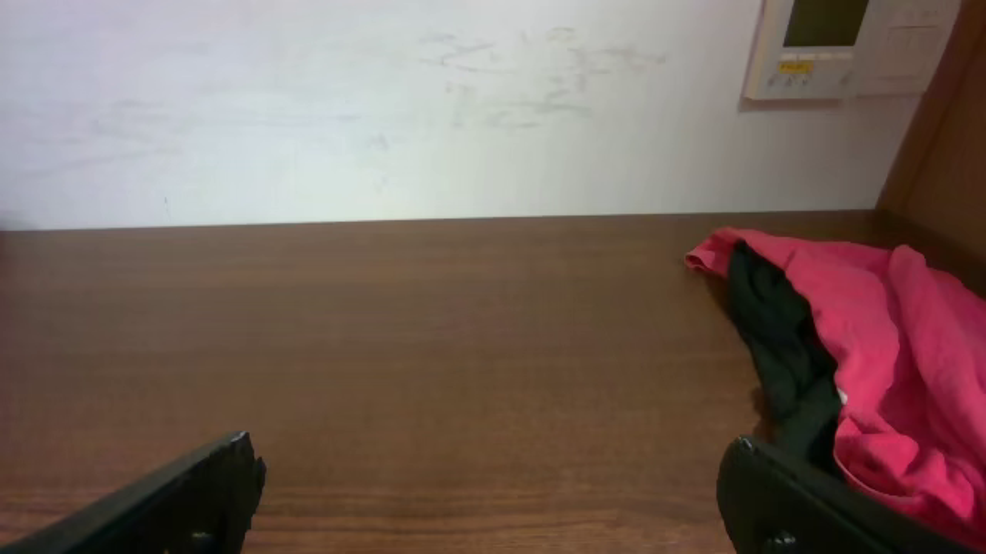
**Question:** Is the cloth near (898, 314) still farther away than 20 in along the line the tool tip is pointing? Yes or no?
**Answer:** No.

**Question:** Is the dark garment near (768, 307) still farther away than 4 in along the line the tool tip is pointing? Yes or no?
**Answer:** Yes.

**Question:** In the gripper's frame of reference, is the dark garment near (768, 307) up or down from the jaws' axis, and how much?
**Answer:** Down: 11.6 cm.

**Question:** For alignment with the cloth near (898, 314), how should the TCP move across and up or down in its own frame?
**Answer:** Right: 30.0 cm / down: 10.6 cm.

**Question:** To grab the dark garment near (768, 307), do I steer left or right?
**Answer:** Right.

